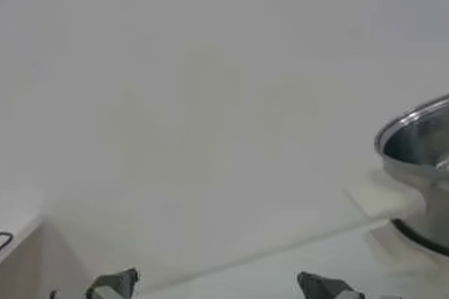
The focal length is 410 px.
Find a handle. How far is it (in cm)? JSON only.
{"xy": [385, 199], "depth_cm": 34.0}
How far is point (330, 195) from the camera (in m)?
0.698
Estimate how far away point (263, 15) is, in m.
0.637
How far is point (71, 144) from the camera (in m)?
0.703
